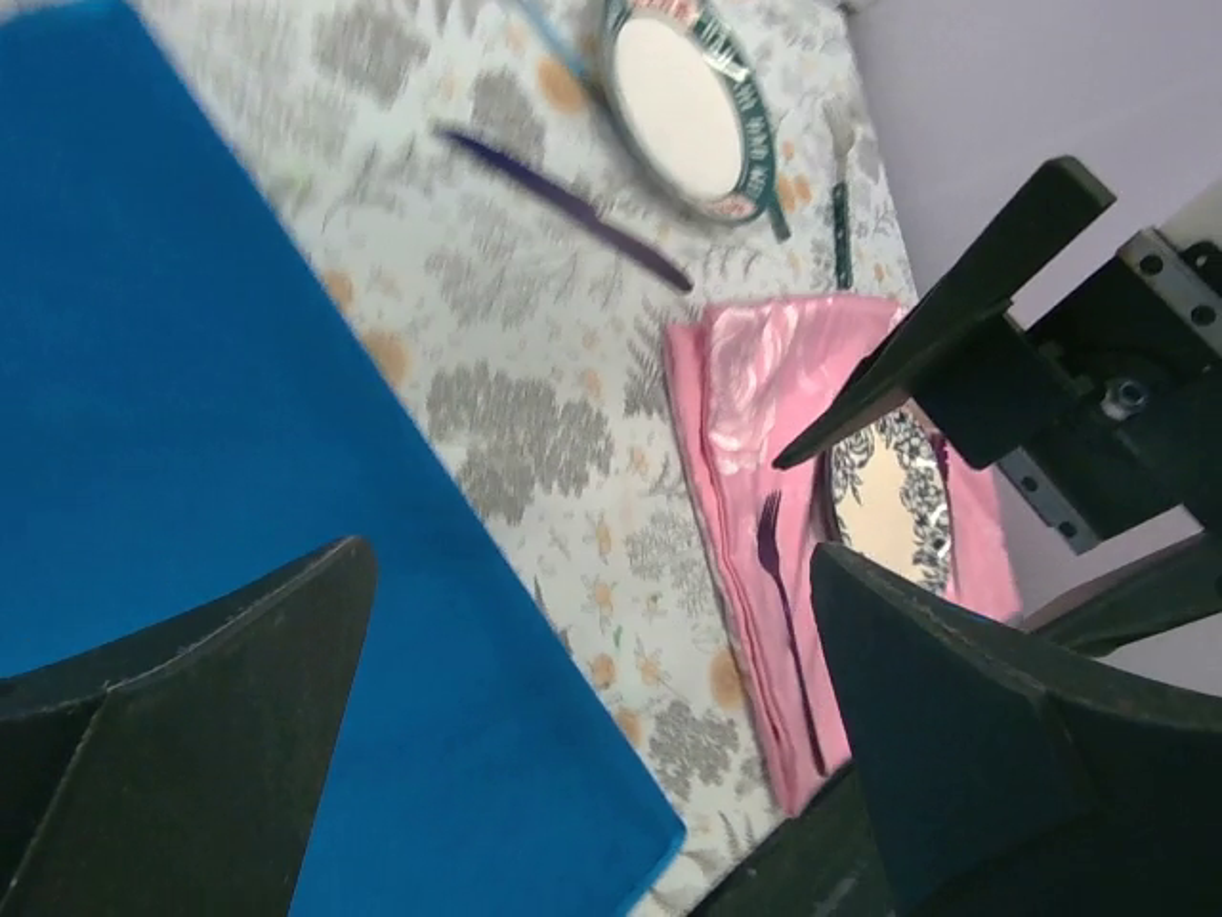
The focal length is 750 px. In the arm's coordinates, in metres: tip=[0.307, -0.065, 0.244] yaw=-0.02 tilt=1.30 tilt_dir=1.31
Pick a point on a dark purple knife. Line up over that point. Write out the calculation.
Dark purple knife: pixel (566, 201)
Spot straight below the gripper: (243, 636)
Error right in the picture ≈ 0.150 m
Error up in the picture ≈ 0.284 m
Picture right, in the arm's axes = (cos(yaw), sin(yaw)) = (cos(-0.02), sin(-0.02)) = (1.000, -0.020)
Picture up, in the arm's axes = (-sin(yaw), cos(yaw)) = (0.020, 1.000)
Move = error right × picture right + error up × picture up = 0.150 × (1.000, -0.020) + 0.284 × (0.020, 1.000) = (0.156, 0.281) m
New position = tip + move = (0.307, -0.065) + (0.156, 0.281) = (0.463, 0.216) m
Length of the move = √(0.156² + 0.281²) = 0.321 m
Lined up already (within 0.02 m)? 0.321 ≥ 0.02, so no
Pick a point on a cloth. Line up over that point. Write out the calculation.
Cloth: pixel (757, 371)
Spot straight below the gripper: (243, 636)
Error right in the picture ≈ 0.326 m
Error up in the picture ≈ 0.217 m
Picture right, in the arm's axes = (cos(yaw), sin(yaw)) = (cos(-0.02), sin(-0.02)) = (1.000, -0.020)
Picture up, in the arm's axes = (-sin(yaw), cos(yaw)) = (0.020, 1.000)
Move = error right × picture right + error up × picture up = 0.326 × (1.000, -0.020) + 0.217 × (0.020, 1.000) = (0.330, 0.210) m
New position = tip + move = (0.307, -0.065) + (0.330, 0.210) = (0.637, 0.145) m
Length of the move = √(0.330² + 0.210²) = 0.391 m
Lined up already (within 0.02 m)? 0.391 ≥ 0.02, so no
